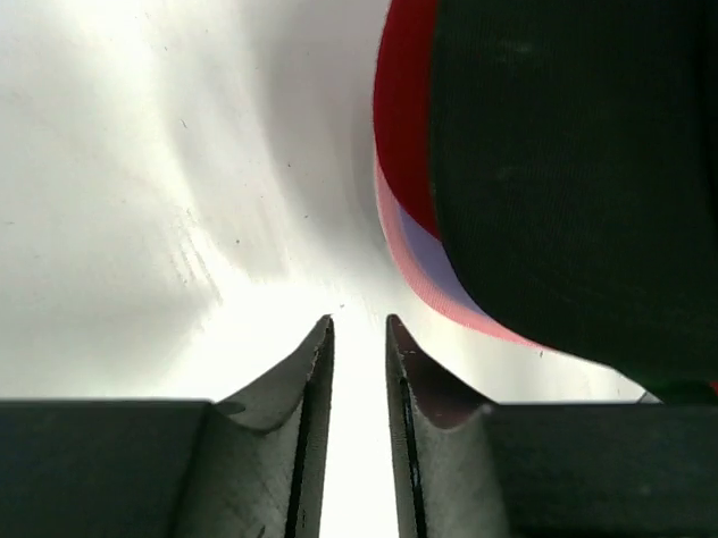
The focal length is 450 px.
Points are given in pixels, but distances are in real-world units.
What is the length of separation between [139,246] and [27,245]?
3.6cm

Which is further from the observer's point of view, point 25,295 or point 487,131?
point 25,295

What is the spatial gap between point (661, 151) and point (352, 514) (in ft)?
0.757

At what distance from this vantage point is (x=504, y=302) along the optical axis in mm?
135

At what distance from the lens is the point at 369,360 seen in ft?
0.820

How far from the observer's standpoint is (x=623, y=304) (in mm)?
127

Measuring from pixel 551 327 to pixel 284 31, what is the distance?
180mm

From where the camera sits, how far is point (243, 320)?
0.206m

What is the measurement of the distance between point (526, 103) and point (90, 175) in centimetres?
15.6

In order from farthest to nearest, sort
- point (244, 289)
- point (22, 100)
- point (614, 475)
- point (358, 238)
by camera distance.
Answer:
point (358, 238) → point (244, 289) → point (22, 100) → point (614, 475)

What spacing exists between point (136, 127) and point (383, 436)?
0.202m

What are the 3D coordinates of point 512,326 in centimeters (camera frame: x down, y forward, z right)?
(1.8, 13.8, 4.8)

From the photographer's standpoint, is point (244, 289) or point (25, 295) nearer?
point (25, 295)

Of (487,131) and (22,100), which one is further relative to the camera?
(22,100)

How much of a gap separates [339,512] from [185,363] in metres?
0.124

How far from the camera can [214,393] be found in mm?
199

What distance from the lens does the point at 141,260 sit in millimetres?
180

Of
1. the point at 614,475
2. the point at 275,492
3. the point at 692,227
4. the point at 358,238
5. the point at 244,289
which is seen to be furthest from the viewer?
the point at 358,238

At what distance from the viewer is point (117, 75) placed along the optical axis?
0.172m

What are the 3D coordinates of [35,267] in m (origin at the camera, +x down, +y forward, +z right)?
(-0.001, 0.160, -0.117)

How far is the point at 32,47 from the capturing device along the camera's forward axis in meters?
0.157

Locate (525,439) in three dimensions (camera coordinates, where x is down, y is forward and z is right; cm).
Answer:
(1.3, 3.4, 1.3)

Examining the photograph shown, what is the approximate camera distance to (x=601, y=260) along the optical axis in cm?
12.4
